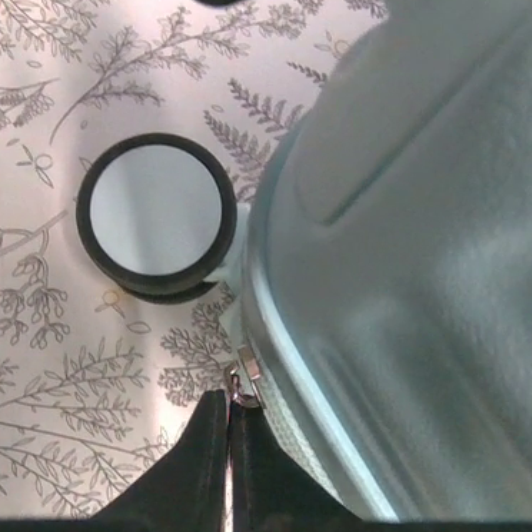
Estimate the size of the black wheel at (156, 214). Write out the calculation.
Real span ≈ 5.7 cm
Endpoints: (123, 289), (189, 140)
Span in the image = √((189 - 123)² + (289 - 140)²) = 163 px
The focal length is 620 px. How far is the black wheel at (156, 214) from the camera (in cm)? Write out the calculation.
Distance from the camera = focal length · real span / span in the image = 620 · 5.7 / 163 = 21.7 cm
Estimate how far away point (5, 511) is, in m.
0.233
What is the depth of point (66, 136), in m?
0.258
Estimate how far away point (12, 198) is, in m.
0.250
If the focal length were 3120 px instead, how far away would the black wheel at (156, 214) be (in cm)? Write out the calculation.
Distance from the camera = focal length · real span / span in the image = 3120 · 5.7 / 163 = 109.1 cm
